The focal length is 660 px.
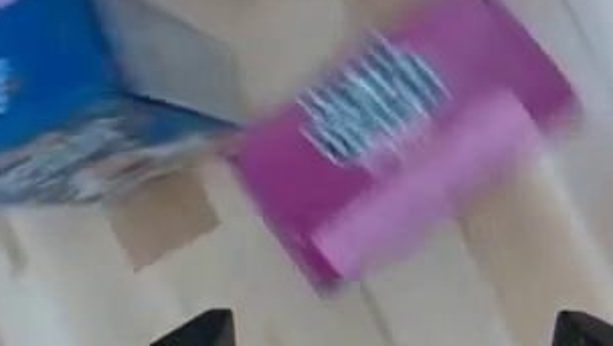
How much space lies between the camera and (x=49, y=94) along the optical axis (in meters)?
0.164

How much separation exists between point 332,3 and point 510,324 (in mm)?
149

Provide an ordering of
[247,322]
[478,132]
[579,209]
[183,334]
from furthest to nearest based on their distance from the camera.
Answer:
[247,322] > [579,209] > [478,132] > [183,334]

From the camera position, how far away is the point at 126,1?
0.192 metres

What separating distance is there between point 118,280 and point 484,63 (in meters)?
0.209

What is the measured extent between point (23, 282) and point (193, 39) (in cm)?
15.0

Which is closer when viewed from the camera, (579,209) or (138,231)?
(579,209)

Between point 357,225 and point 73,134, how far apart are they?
8.6 cm

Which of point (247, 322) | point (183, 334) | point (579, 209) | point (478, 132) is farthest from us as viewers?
point (247, 322)

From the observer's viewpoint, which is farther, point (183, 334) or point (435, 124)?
point (435, 124)

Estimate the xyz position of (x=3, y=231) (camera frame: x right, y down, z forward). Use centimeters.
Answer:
(-14.0, 2.8, 30.7)

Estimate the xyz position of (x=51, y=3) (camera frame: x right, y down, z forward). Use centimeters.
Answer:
(-6.1, -4.1, 16.4)

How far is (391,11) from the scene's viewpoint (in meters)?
0.269

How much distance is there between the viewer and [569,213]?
0.823ft

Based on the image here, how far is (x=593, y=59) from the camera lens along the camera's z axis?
0.250 metres

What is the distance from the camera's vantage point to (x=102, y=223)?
29.7 cm

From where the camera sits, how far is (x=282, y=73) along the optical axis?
279 mm

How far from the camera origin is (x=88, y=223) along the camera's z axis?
298mm

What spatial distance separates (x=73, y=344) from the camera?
0.299 metres

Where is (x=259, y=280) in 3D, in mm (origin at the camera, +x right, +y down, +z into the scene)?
(-20, 46, 281)

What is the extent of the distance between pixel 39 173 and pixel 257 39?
115 millimetres

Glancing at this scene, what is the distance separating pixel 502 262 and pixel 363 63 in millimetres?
140

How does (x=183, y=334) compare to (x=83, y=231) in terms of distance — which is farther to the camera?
(x=83, y=231)
